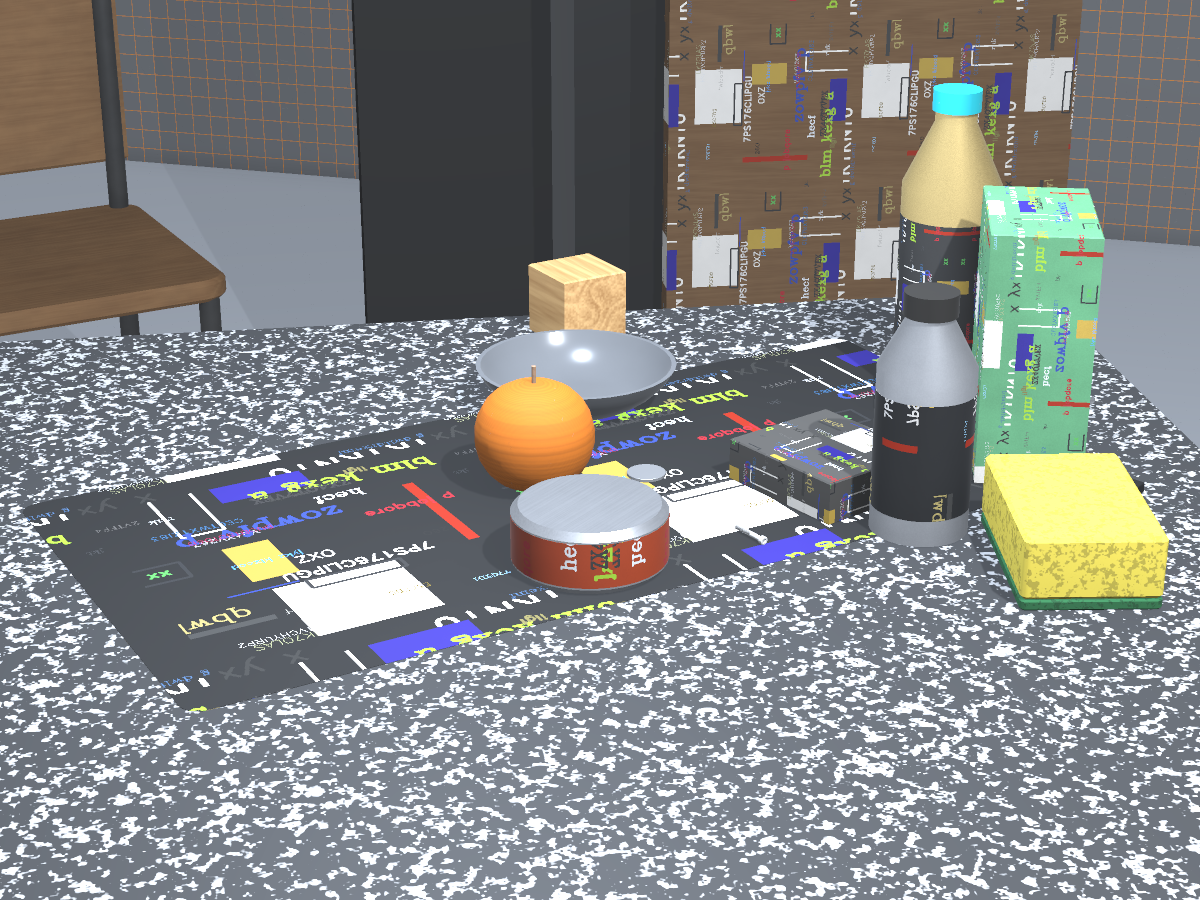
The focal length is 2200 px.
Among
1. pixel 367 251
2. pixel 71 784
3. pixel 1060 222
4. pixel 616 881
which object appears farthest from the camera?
pixel 367 251

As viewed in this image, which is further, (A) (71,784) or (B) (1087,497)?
(B) (1087,497)

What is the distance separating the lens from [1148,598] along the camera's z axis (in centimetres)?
113.0

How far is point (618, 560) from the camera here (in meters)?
1.139

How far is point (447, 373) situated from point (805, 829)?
58.2 cm

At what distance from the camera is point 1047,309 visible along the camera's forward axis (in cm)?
123.5

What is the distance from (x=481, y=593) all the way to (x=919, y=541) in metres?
0.242

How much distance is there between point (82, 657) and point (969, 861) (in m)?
0.447

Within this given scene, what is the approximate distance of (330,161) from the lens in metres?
5.052

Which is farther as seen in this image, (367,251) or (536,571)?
(367,251)

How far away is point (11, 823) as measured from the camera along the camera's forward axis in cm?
94.5

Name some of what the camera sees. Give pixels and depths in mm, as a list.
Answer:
- sponge [1073, 532]: 1123 mm
- can [589, 533]: 1134 mm

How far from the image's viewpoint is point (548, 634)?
3.631 ft

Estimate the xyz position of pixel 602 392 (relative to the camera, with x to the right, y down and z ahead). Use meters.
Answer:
(0.002, -0.037, 1.405)

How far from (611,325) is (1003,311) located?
34.3 cm

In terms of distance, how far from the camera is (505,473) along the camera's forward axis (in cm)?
124.4

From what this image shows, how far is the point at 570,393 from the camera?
1.253 m

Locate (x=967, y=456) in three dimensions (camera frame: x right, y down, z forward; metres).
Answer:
(0.199, 0.004, 1.192)
